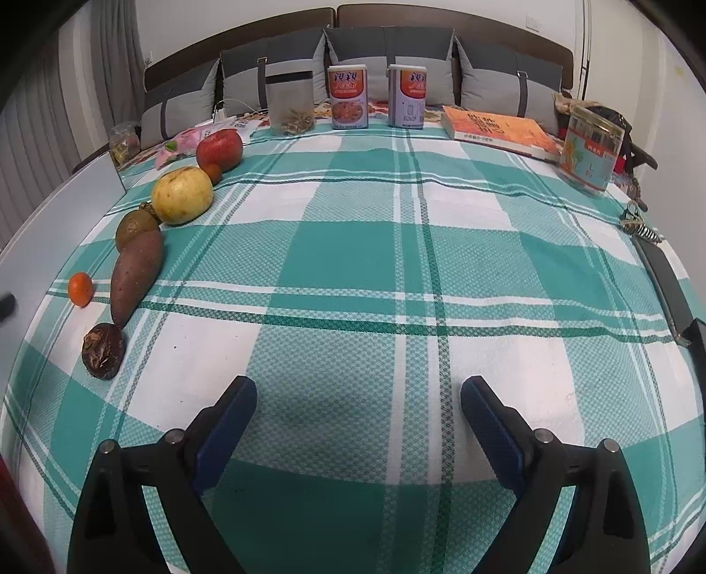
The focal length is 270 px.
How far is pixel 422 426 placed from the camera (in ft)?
0.36

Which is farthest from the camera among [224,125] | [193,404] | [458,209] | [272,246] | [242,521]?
[224,125]

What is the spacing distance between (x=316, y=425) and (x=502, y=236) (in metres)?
0.19

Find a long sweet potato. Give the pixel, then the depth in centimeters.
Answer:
(135, 276), 15.2 centimeters

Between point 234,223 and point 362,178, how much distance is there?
0.13 meters

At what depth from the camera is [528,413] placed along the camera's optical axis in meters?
0.11

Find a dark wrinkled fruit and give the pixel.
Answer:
[103, 350]

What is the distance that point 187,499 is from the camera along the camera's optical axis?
1.61 inches

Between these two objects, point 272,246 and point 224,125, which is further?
point 224,125

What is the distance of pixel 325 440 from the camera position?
0.349ft

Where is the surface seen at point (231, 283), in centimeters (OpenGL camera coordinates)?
(-8.5, 1.4, -16.9)

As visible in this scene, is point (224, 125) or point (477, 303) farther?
point (224, 125)

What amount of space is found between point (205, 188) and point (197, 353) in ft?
0.57

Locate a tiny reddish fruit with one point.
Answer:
[213, 172]

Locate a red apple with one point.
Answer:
[219,149]

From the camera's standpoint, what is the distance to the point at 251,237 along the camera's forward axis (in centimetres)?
19.8

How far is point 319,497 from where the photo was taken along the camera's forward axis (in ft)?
0.29

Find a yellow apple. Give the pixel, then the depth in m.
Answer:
[182, 194], 0.201 m

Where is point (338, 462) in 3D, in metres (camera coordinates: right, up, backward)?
(-0.008, -0.066, -0.100)

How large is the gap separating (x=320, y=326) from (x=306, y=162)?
0.791 feet

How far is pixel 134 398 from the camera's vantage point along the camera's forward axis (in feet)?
0.37

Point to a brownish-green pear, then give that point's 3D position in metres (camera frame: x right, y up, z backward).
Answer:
(136, 228), at (-0.194, 0.066, -0.173)

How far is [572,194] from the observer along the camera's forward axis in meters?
0.25
